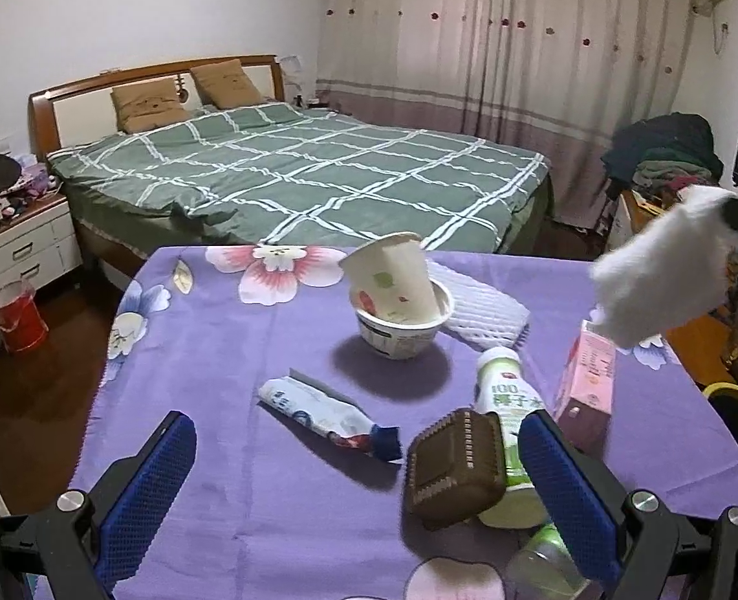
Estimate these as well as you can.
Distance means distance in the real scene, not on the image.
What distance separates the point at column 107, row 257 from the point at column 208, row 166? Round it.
Measured point to point, the point at column 107, row 257 and the point at column 208, row 166 are 58 centimeters apart.
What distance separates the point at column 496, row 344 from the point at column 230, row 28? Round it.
Measured point to point, the point at column 496, row 344 and the point at column 230, row 28 are 286 centimeters apart.
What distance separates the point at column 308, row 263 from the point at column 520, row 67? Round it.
Measured point to point, the point at column 308, row 263 and the point at column 520, row 67 are 280 centimeters apart.
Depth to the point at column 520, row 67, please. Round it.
The estimated depth of the point at column 520, row 67 from the camera is 239 centimeters.
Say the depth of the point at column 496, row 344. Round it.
The point at column 496, row 344 has a depth from the camera of 37 centimeters.
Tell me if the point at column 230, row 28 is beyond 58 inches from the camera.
yes
